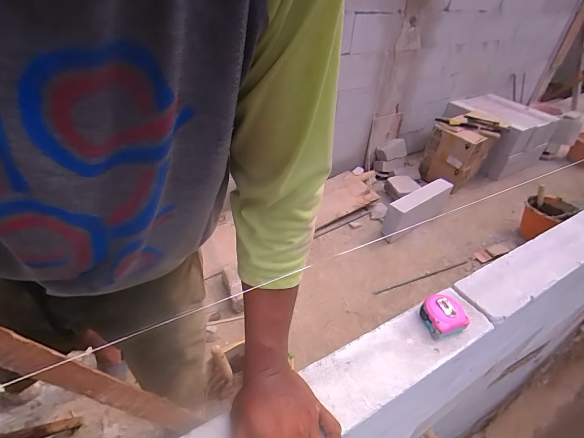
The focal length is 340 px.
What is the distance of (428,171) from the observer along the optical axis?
258.5cm

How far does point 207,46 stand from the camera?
0.713 feet

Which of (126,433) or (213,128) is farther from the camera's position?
(126,433)

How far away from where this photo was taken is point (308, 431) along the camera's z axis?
0.402 m

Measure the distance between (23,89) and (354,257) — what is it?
1.790 metres

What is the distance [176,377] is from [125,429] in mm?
694

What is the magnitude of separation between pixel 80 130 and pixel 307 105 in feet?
0.569

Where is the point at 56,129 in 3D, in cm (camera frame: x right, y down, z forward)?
(-14.8, -5.6, 21.2)

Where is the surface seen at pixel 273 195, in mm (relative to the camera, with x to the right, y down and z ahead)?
(-20, -25, 354)

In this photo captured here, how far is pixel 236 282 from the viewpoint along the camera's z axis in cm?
158.1

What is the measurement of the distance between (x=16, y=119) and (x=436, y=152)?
268.5 centimetres

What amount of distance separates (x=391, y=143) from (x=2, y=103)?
9.250 ft

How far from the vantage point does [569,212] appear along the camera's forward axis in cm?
219.6

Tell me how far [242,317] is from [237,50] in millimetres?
1428

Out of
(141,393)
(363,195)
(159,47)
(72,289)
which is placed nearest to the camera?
(159,47)

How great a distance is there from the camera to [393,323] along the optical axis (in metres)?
0.576

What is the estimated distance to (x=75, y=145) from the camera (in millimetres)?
222

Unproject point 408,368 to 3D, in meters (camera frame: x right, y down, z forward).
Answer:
(0.177, 0.227, 0.512)

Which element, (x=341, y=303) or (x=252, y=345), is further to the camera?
(x=341, y=303)

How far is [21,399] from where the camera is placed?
118.2 cm

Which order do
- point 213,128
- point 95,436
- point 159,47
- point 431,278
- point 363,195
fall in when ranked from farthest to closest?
point 363,195 > point 431,278 > point 95,436 > point 213,128 > point 159,47

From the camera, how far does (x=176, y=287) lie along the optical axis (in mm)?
575

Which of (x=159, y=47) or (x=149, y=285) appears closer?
(x=159, y=47)
